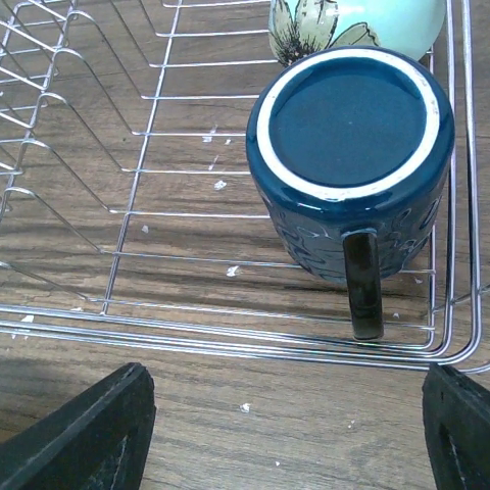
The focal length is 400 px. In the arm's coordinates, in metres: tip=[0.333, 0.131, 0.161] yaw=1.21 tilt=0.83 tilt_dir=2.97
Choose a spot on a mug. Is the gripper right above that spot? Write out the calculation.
Mug: at (305, 28)
Spot straight below the gripper: (339, 394)
Offset right in the picture ≈ -0.005 m
Offset up in the picture ≈ 0.206 m
Picture right, in the arm's axes = (cos(yaw), sin(yaw)) = (cos(1.21), sin(1.21)) = (0.353, 0.936)
Picture up, in the arm's axes = (-sin(yaw), cos(yaw)) = (-0.936, 0.353)
Move = offset right × picture right + offset up × picture up = -0.005 × (0.353, 0.936) + 0.206 × (-0.936, 0.353) = (-0.195, 0.068) m
New position = tip + move = (0.333, 0.131) + (-0.195, 0.068) = (0.138, 0.199) m
Distance to move = √((-0.195)² + 0.068²) = 0.207 m
Lined up (within 0.02 m)? 0.207 ≥ 0.02, so no
